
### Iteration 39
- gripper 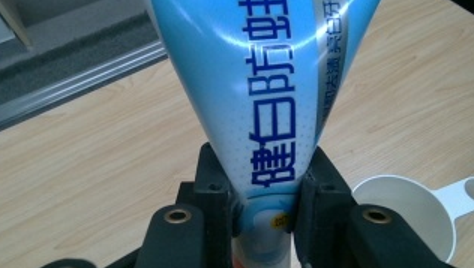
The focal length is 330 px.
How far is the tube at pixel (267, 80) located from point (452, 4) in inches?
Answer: 22.9
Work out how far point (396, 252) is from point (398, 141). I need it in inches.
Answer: 14.1
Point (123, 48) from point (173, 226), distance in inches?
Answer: 57.5

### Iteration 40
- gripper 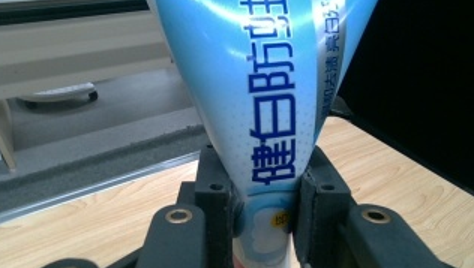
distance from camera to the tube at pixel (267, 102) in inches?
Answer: 3.0
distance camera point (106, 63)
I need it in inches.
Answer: 56.9
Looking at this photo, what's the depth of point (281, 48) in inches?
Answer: 2.9
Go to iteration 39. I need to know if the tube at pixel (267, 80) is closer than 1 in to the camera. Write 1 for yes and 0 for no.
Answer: 0
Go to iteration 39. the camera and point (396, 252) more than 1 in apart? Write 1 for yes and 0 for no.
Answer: 1

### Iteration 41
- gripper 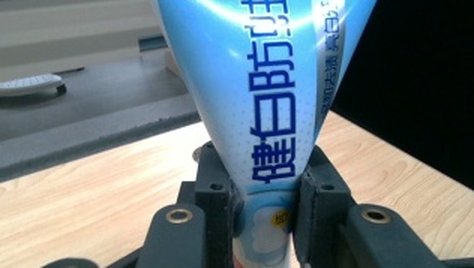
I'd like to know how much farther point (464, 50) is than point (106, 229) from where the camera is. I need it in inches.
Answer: 8.2
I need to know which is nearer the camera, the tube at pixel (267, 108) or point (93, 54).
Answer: tube at pixel (267, 108)
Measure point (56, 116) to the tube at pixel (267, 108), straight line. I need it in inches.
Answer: 74.7
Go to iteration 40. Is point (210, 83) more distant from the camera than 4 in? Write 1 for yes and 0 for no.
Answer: 0
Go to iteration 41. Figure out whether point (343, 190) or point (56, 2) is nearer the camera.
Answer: point (343, 190)

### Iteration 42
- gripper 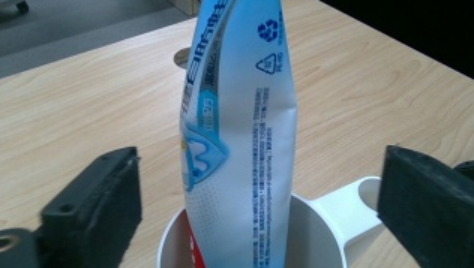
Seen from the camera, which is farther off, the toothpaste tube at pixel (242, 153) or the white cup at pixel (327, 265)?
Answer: white cup
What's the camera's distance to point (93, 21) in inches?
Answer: 65.7

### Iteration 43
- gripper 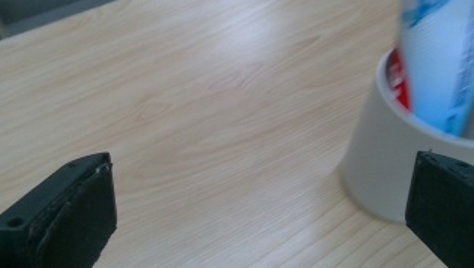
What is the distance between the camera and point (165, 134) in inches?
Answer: 10.6
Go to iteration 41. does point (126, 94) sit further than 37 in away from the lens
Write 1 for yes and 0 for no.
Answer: 1
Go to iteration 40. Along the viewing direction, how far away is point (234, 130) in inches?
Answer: 3.1
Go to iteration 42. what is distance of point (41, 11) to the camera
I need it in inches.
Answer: 67.8
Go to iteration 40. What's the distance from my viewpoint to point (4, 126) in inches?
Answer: 58.7
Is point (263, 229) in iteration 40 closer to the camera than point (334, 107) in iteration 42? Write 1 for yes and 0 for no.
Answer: 1
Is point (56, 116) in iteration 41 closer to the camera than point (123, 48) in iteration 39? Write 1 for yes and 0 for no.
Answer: 0
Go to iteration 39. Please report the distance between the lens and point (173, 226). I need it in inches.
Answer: 2.7
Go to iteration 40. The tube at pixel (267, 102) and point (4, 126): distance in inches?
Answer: 70.8
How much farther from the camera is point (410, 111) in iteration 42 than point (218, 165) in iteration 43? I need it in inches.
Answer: 3.8
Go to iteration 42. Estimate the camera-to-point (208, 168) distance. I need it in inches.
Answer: 4.6
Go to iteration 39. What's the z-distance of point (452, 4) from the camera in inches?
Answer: 20.4
